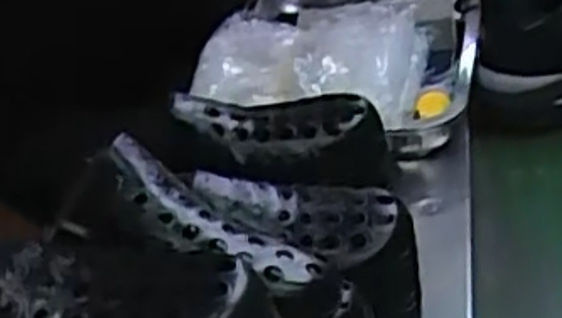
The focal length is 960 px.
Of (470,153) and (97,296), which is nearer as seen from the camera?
(97,296)

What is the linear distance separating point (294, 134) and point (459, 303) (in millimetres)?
165

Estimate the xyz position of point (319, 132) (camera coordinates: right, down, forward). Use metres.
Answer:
(0.026, -0.017, 0.641)

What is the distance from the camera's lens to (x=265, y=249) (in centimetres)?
50.2

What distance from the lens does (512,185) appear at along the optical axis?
2.508 ft

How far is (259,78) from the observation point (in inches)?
32.90

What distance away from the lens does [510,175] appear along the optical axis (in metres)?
0.772

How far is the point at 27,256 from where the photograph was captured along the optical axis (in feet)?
1.502

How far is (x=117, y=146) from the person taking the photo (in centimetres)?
50.6

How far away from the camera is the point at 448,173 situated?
816mm

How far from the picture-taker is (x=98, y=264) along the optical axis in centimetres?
45.5

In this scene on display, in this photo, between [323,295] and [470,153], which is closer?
[323,295]

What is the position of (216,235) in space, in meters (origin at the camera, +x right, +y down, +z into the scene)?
(-0.033, 0.040, 0.498)

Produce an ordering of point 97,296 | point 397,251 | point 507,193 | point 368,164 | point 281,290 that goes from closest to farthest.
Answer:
point 97,296 → point 281,290 → point 397,251 → point 368,164 → point 507,193

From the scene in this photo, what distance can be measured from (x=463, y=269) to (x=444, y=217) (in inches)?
3.00

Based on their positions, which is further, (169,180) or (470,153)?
(470,153)

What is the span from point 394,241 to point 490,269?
0.453 feet

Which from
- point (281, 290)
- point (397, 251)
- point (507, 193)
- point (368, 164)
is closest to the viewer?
point (281, 290)

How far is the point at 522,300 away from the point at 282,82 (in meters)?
0.277

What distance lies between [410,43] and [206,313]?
47.0cm

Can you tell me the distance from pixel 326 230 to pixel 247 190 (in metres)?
0.058

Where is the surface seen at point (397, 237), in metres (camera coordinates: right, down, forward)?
(0.074, 0.050, 0.606)

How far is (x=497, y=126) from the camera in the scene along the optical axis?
82.5 centimetres
